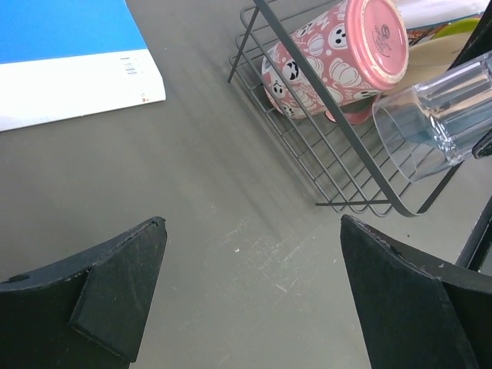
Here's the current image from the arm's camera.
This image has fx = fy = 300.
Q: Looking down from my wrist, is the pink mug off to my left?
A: No
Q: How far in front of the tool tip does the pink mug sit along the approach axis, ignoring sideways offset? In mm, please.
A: 155 mm
